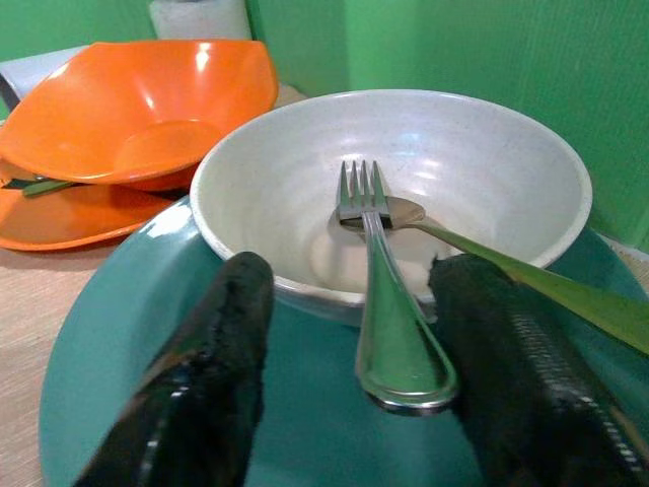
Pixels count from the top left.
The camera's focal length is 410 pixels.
What's the camera depth reading for the green-handled spoon seen at (x=528, y=269)?
[A] 0.203 meters
[B] 0.062 meters
[C] 0.034 meters
[D] 0.112 meters
D
Tell me how far it is between the green-handled spoon seen at (x=528, y=269) and the point at (x=5, y=342).
[A] 0.119 meters
[B] 0.227 meters
B
in the picture how much farther away the point at (x=65, y=196) is than the point at (x=369, y=204)
[A] 0.086 meters
[B] 0.042 meters
A
Can you see whether the point at (x=32, y=401) or the point at (x=378, y=44) is farther from the camera?
[A] the point at (x=378, y=44)
[B] the point at (x=32, y=401)
A
From this vantage point, how far off is the point at (x=5, y=342)?
[A] 0.193 meters
[B] 0.362 meters
A
From the camera, how far is the point at (x=186, y=260)?
[A] 0.104 meters
[B] 0.391 meters
[C] 0.758 meters
[D] 0.202 meters
D
